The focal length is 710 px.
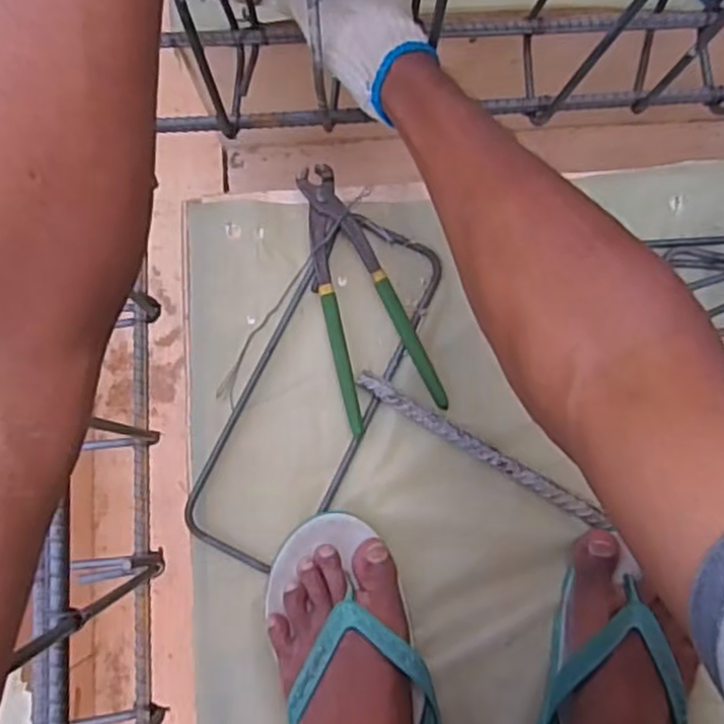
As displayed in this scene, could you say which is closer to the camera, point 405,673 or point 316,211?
point 405,673

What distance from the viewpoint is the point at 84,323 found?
214mm

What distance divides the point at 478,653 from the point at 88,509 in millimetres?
454

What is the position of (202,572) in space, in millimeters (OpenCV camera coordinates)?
(-129, 169, 573)

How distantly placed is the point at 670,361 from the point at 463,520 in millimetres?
317

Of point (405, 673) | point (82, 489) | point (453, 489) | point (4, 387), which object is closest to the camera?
point (4, 387)

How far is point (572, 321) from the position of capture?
32.7 cm

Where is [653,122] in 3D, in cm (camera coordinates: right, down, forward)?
(34.0, -28.0, 83.0)

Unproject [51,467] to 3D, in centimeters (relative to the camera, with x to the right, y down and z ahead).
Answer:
(-8.8, 3.0, 20.1)

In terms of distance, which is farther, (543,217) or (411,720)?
(411,720)

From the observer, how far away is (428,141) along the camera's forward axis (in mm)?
425

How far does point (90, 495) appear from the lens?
788 mm

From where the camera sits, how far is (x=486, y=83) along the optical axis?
0.678 m

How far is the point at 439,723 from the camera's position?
54.9 cm

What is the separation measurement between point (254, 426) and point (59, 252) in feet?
1.286

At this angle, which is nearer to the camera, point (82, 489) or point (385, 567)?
point (385, 567)

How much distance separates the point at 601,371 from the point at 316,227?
12.93 inches

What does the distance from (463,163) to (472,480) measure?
275 millimetres

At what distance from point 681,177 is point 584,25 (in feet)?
0.485

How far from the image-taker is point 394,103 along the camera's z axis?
17.91 inches

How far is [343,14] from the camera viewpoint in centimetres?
45.7

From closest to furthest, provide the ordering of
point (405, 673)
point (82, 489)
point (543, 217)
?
point (543, 217) < point (405, 673) < point (82, 489)

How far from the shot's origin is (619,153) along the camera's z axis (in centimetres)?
84.9
